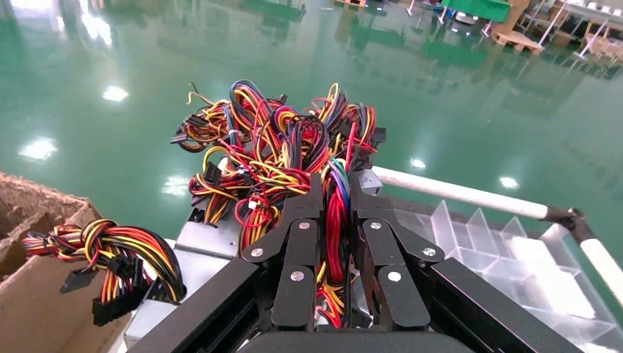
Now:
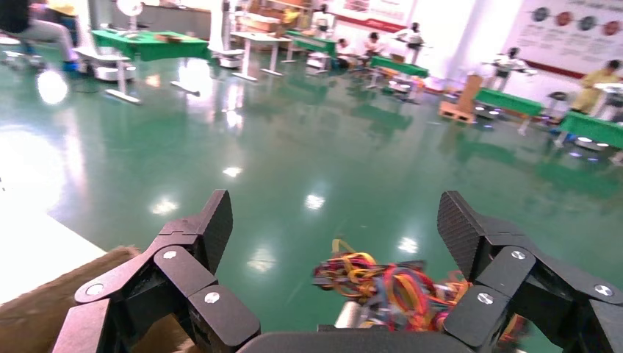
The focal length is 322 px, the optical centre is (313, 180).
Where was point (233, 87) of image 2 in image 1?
out of view
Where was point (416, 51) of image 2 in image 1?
out of view
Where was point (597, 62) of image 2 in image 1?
out of view
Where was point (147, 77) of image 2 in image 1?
out of view
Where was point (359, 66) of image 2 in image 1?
out of view
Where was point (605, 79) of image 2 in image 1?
out of view
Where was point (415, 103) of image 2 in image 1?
out of view
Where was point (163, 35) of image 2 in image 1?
out of view
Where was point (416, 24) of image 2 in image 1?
out of view
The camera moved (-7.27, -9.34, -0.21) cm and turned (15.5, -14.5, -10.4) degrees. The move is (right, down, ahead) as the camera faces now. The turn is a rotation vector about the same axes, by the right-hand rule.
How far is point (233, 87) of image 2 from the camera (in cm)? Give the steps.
Match in image 1: out of view, so can't triangulate
Estimated depth ≈ 472.3 cm
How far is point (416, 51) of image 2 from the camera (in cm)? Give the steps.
Match in image 1: out of view, so can't triangulate
Estimated depth ≈ 691.9 cm
